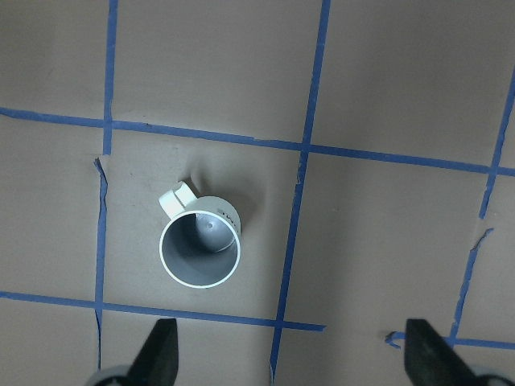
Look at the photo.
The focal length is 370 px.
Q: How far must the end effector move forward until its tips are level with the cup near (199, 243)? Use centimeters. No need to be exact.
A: 32 cm
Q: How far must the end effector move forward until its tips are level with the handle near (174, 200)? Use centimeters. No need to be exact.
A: 26 cm
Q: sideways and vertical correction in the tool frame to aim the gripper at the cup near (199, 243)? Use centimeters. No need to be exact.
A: 9 cm left and 4 cm down
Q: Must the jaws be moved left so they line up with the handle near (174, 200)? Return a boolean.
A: true
